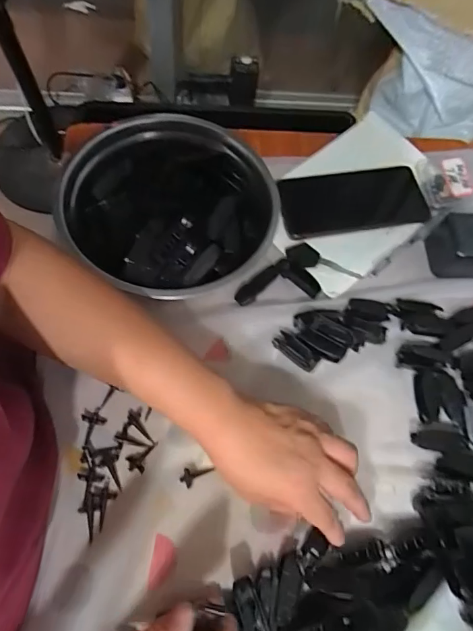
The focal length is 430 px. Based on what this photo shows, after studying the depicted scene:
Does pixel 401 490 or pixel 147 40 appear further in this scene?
pixel 147 40

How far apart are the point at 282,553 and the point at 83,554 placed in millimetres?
160

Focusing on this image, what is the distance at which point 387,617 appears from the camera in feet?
1.023

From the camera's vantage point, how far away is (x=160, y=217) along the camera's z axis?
0.402 meters

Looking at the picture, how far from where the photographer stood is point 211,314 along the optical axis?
41.5cm

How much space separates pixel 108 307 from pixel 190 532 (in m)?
0.198

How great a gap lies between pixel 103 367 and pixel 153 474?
111 millimetres

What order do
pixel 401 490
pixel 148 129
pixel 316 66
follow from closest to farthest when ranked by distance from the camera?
pixel 401 490 → pixel 148 129 → pixel 316 66

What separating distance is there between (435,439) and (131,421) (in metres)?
0.276

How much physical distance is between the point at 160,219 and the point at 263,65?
1112 mm

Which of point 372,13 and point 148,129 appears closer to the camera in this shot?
point 148,129

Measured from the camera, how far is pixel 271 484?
0.301m

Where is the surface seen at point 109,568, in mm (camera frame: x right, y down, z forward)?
(-100, 199, 331)

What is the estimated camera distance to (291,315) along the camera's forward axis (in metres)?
0.422

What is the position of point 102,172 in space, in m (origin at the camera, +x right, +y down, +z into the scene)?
(-0.132, -0.140, 0.427)

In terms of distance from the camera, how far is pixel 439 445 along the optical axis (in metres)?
0.384

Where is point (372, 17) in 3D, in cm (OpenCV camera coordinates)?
(30.5, -66.7, 97.7)

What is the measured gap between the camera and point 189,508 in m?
0.354

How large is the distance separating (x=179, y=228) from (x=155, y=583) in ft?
0.980

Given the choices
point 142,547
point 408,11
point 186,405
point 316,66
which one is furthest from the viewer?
point 316,66

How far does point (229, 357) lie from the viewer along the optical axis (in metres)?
0.408

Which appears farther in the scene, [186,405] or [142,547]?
[142,547]

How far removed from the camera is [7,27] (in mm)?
843
